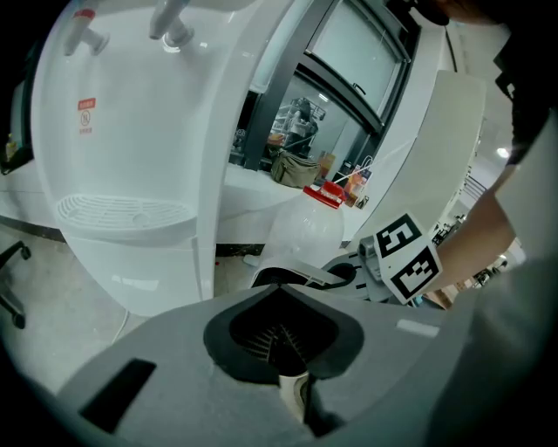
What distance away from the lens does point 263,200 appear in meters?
0.529

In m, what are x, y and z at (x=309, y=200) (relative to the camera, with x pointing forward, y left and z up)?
(0.367, -0.085, 0.057)

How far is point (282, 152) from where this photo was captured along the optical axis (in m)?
0.586

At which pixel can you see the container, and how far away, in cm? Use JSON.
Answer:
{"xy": [307, 234], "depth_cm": 39.4}

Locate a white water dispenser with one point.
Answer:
(130,157)

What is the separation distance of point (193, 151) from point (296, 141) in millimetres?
997

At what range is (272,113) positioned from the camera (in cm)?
53.3

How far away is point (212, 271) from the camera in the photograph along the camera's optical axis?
22.4 centimetres

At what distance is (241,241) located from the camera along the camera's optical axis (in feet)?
1.990

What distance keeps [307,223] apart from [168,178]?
1.126 feet

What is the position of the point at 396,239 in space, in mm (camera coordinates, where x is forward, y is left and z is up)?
(121, -135, -22)

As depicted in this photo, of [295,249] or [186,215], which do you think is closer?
[186,215]

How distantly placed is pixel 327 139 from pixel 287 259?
3.838ft

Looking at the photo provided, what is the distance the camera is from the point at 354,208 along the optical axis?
88.0 centimetres

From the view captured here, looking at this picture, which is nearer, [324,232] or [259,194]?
[324,232]

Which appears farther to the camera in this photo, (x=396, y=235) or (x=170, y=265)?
(x=170, y=265)

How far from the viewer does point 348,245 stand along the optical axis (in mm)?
1135

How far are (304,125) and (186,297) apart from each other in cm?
114.8

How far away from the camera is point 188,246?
16.6 cm
